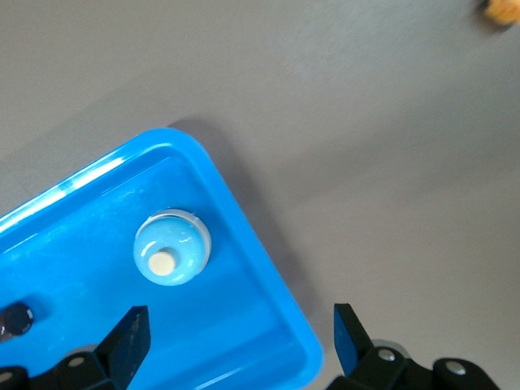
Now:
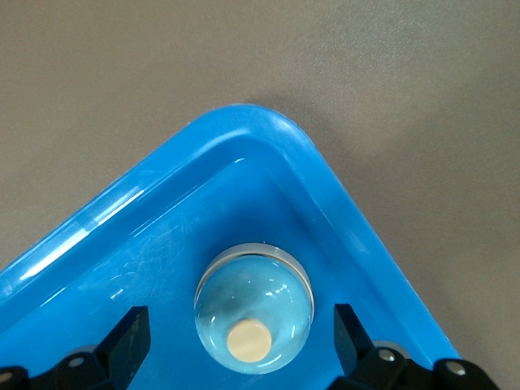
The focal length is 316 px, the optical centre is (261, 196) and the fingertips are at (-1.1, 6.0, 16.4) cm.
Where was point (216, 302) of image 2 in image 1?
[147, 242]
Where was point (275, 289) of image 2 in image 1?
[183, 238]
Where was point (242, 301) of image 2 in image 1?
[161, 242]
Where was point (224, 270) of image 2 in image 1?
[154, 224]
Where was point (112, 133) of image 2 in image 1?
[89, 129]
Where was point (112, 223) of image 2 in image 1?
[86, 187]
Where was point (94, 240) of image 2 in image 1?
[73, 197]
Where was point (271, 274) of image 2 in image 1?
[183, 229]
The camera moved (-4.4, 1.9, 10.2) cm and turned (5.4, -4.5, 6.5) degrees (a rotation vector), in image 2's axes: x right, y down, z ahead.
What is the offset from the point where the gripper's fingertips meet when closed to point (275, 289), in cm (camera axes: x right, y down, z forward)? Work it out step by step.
In image 1: (183, 238)
Lens distortion: small
Corrected for the turn = (183, 238) rotated by (-5.4, 4.5, -6.5) degrees = (215, 275)
Shift in x = 215 - 275 = -60 px
Pixels from centre = 215 - 261 = -46 px
Depth = (focal length · move right - pixels from centre · move ahead) / shift = (316 · (-4.4) - (-46) · 10.2) / (-60) = (-1390.4 - (-469.2)) / (-60) = -921.2 / (-60) = 15.4 cm
Right of the camera = (x - centre x) · depth / focal length = (275 - 261) · 15.4 / 316 = 0.7 cm
Down from the camera = (y - centre y) · depth / focal length = (289 - 196) · 15.4 / 316 = 4.5 cm
From the fingertips = (right, down, depth) - fingertips = (0.7, 4.5, 15.4) - (-1.1, 6.0, 16.4) = (1.8, -1.5, -1.0) cm
Would closing now pinch that exact spot? maybe
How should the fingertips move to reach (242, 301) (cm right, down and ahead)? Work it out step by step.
In image 1: (161, 242)
Lens distortion: small
Corrected for the turn = (161, 242) rotated by (-5.4, 4.5, -6.5) degrees = (193, 281)
Shift in x = 193 - 242 = -49 px
Pixels from centre = 193 - 261 = -68 px
Depth = (focal length · move right - pixels from centre · move ahead) / shift = (316 · (-4.4) - (-68) · 10.2) / (-49) = (-1390.4 - (-693.6)) / (-49) = -696.8 / (-49) = 14.2 cm
Right of the camera = (x - centre x) · depth / focal length = (242 - 261) · 14.2 / 316 = -0.9 cm
Down from the camera = (y - centre y) · depth / focal length = (301 - 196) · 14.2 / 316 = 4.7 cm
From the fingertips = (right, down, depth) - fingertips = (-0.9, 4.7, 14.2) - (-1.1, 6.0, 16.4) = (0.2, -1.3, -2.2) cm
Would closing now pinch that exact spot? maybe
